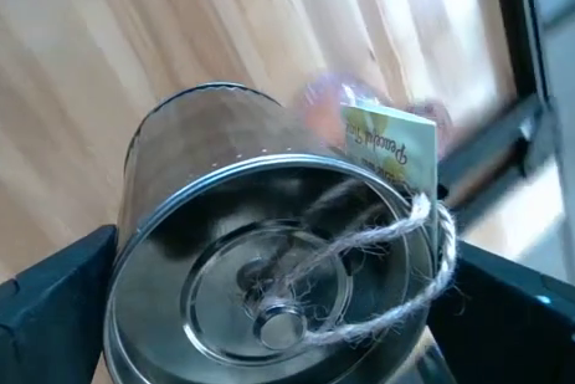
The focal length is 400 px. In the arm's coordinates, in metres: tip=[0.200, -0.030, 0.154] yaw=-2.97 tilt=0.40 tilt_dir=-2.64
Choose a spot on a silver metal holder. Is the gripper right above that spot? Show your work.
Silver metal holder: pixel (271, 259)
Going straight down, the gripper lands at: (273, 240)
Offset right in the picture ≈ -0.010 m
Offset up in the picture ≈ 0.004 m
Picture right, in the arm's axes = (cos(yaw), sin(yaw)) = (cos(-2.97), sin(-2.97)) = (-0.985, -0.171)
Picture up, in the arm's axes = (-sin(yaw), cos(yaw)) = (0.171, -0.985)
Move = offset right × picture right + offset up × picture up = -0.010 × (-0.985, -0.171) + 0.004 × (0.171, -0.985) = (0.011, -0.002) m
Target = tip + move = (0.200, -0.030) + (0.011, -0.002) = (0.211, -0.032) m
Distance to move = √(0.011² + (-0.002)²) = 0.011 m
Lined up (within 0.02 m)? 0.011 < 0.02, so yes
